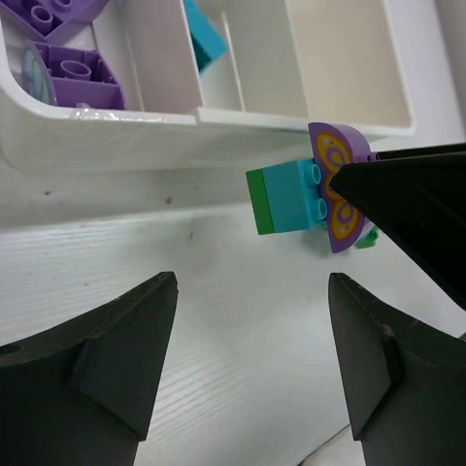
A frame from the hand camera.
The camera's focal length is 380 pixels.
| the white three-compartment plastic tray vs the purple studded plastic brick located at column 63, row 77 nearer | the purple studded plastic brick |
| the small teal brick located at column 299, row 209 depth (from camera) | 17 centimeters |
